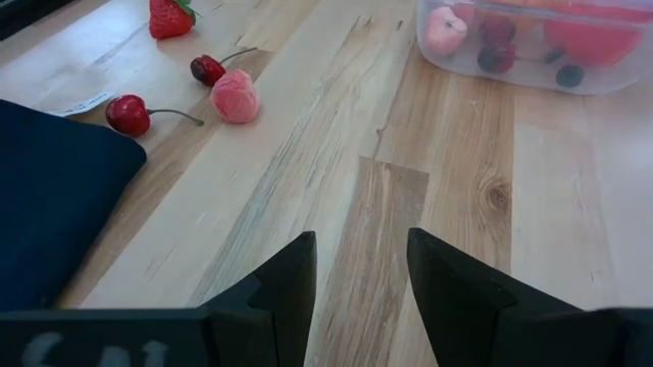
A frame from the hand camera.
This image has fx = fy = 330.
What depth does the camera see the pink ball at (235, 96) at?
About 20 centimeters from the camera.
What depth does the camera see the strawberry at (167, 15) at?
About 26 centimeters from the camera.
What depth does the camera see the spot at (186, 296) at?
About 14 centimeters from the camera.
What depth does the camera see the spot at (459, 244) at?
About 16 centimeters from the camera.
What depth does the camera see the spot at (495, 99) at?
About 22 centimeters from the camera.
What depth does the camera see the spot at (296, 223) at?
About 17 centimeters from the camera.
